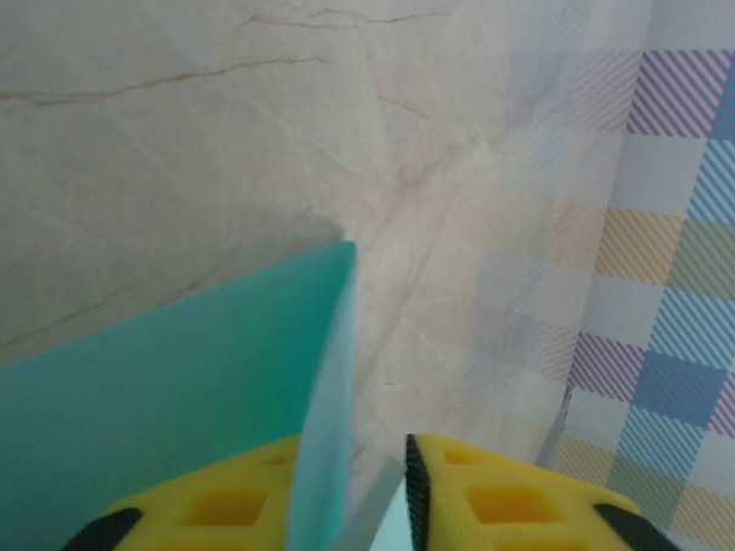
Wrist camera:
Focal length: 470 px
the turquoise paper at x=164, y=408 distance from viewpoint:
3.0 in.
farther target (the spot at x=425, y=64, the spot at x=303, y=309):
The spot at x=425, y=64.
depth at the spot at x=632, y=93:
18.2 in.
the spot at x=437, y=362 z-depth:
7.2 in.
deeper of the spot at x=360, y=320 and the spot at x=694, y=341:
The spot at x=694, y=341.
